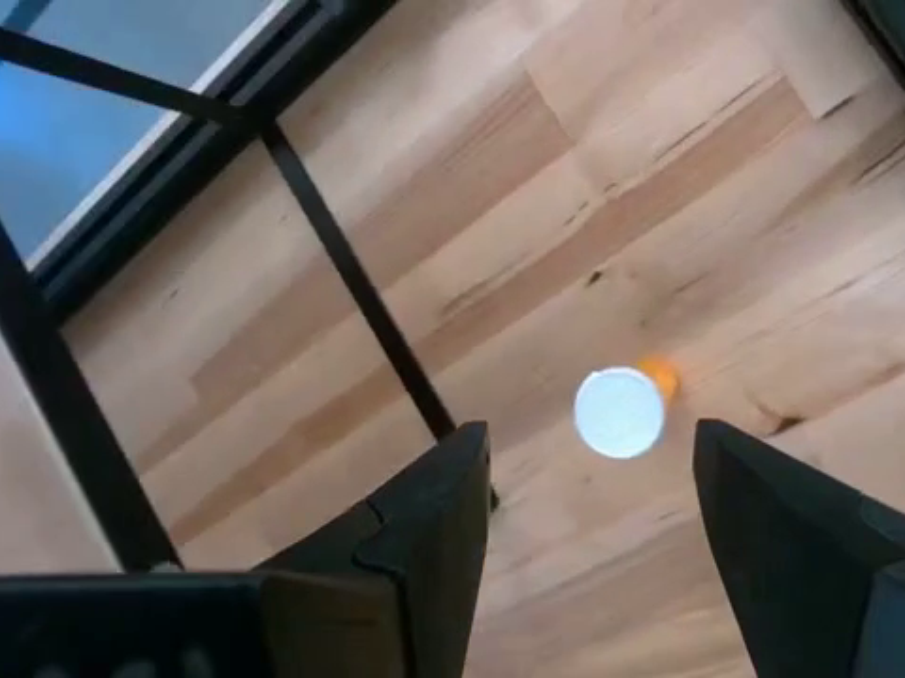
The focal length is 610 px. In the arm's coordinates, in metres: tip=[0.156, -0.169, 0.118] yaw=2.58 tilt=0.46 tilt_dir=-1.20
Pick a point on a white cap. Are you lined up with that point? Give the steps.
White cap: pixel (617, 403)
Spot straight below the gripper: (701, 358)
Error right in the picture: about -0.016 m
Error up in the picture: about -0.007 m
Picture right, in the arm's axes = (cos(yaw), sin(yaw)) = (cos(2.58), sin(2.58)) = (-0.846, 0.533)
Picture up, in the arm's axes = (-sin(yaw), cos(yaw)) = (-0.533, -0.846)
Move = error right * picture right + error up * picture up = -0.016 * (-0.846, 0.533) + (-0.007) * (-0.533, -0.846) = (0.017, -0.003) m
New position = tip + move = (0.156, -0.169) + (0.017, -0.003) = (0.173, -0.172) m
Distance to move = sqrt(0.017^2 + (-0.003)^2) = 0.017 m
Lined up (within 0.02 m)? 0.017 < 0.02, so yes
